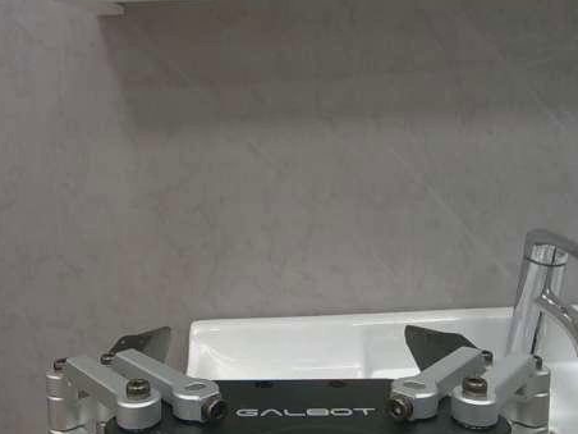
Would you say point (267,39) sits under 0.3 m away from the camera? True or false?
false
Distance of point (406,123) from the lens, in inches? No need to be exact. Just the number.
23
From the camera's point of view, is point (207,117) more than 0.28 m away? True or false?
true
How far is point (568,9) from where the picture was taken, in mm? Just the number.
562
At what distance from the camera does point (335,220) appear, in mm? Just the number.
612
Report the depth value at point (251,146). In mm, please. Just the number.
579
